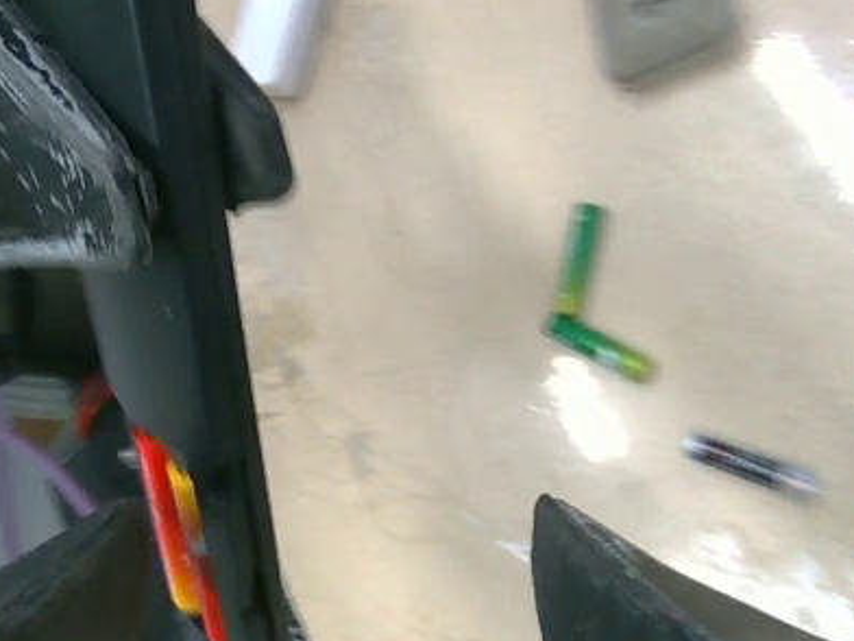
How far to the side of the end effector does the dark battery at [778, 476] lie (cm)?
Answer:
right 14.7
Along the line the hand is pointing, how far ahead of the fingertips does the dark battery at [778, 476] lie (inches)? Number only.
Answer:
3.3
